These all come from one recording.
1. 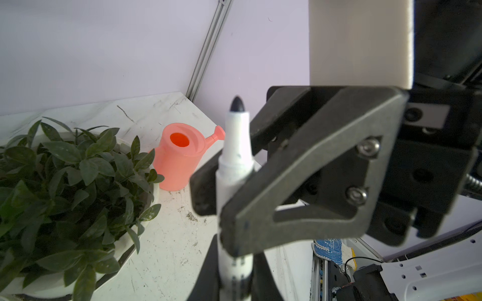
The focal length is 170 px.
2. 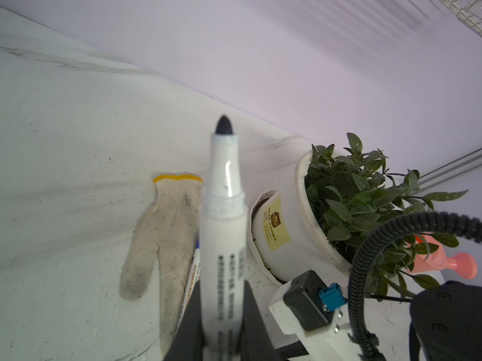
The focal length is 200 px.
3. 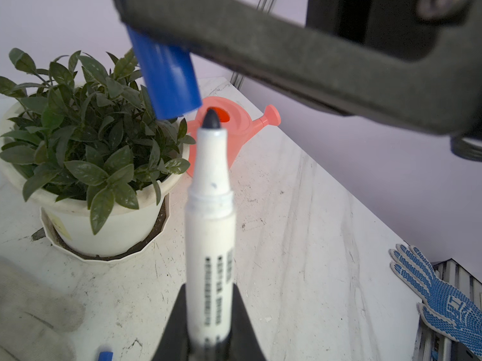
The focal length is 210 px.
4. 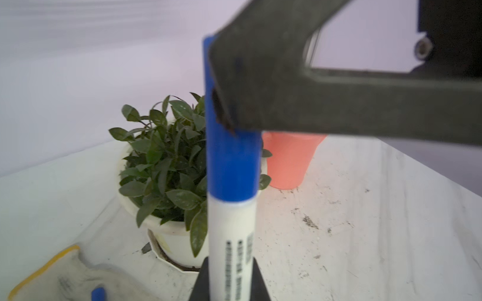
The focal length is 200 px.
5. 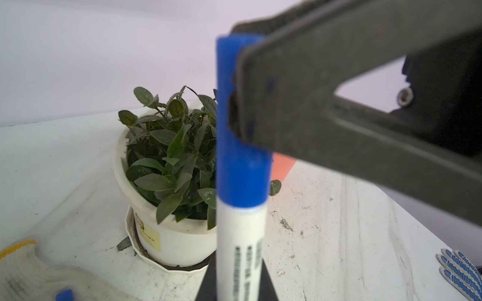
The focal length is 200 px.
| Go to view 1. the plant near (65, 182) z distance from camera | 0.15 metres |
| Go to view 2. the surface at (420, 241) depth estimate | 0.23 metres |
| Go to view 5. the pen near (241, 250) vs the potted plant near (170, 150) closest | the pen |
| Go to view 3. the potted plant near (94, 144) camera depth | 0.16 metres |
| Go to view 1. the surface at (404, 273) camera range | 0.31 metres |
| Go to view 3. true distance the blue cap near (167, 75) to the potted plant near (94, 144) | 0.15 metres |
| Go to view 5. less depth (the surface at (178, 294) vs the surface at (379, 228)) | the surface at (178, 294) |
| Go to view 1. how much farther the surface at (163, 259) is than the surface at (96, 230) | 0.16 metres |
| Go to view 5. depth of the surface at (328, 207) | 0.45 metres |
